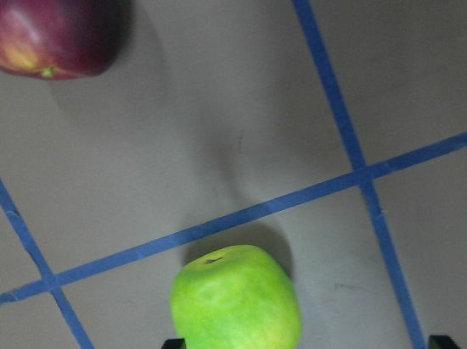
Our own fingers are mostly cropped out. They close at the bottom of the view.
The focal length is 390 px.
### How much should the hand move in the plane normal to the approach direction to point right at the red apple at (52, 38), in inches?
To center the red apple at (52, 38) on the tool axis, the gripper moves 5 inches to the left and 5 inches up.

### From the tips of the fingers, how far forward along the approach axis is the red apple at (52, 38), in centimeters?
Looks like 4 centimeters.

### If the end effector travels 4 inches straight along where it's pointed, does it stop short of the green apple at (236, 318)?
no

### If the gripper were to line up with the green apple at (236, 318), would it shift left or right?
Left, I think.

